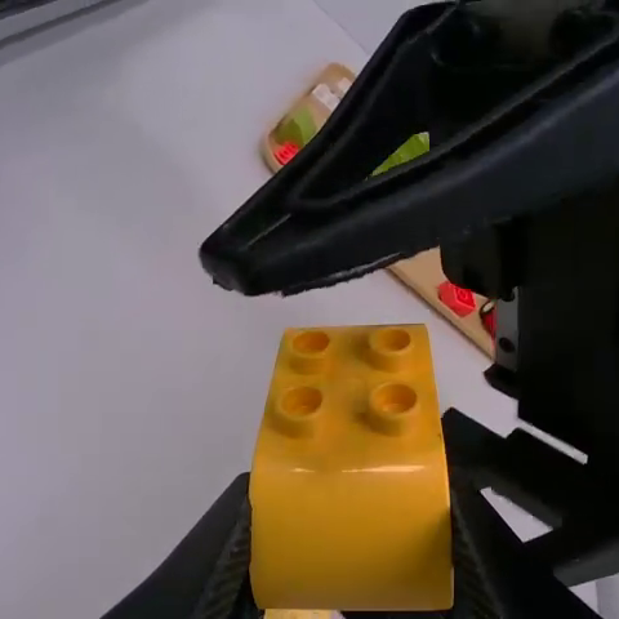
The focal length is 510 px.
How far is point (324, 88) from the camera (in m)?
0.592
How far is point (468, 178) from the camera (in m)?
0.063
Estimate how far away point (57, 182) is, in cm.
33.0
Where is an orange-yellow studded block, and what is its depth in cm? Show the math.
Location: (351, 493)
Endpoints: (253, 470), (445, 467)
Apparent size = sqrt((445 - 253)^2 + (470 - 467)^2) = 192 px
True size: about 3.1 cm
Depth = focal length * true size / apparent size = 510 * 3.1 / 192 = 8.2 cm
